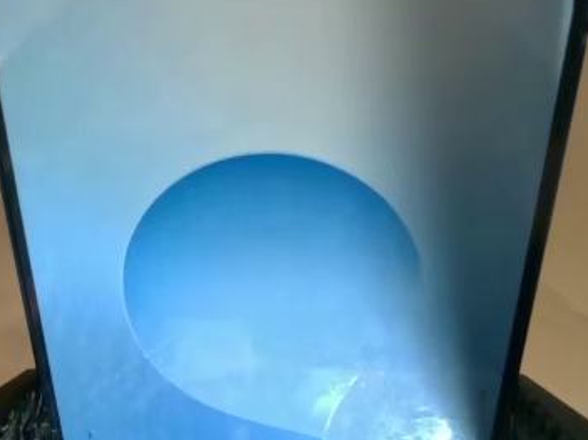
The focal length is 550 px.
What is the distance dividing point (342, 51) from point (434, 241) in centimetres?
3.0

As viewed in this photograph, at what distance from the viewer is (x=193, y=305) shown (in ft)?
0.269

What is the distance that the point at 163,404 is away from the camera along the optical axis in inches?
3.49

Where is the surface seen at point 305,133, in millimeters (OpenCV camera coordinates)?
(2, -12, 73)

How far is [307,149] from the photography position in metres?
0.073

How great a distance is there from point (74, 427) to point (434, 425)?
0.059 m

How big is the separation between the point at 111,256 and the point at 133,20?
0.109 ft

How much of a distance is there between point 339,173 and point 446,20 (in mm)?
24

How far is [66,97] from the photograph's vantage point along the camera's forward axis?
0.070 metres

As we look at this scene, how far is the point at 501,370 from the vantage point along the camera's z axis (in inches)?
3.31

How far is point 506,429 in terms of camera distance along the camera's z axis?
8.7 centimetres

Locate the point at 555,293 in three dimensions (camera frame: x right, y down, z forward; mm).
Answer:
(402, 113, 847)

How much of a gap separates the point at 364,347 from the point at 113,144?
0.047 metres

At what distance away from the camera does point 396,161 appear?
0.243 feet

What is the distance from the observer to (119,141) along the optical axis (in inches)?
2.85

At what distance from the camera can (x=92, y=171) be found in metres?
0.074

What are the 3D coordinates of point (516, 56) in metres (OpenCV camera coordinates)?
(0.028, -0.021, 0.068)
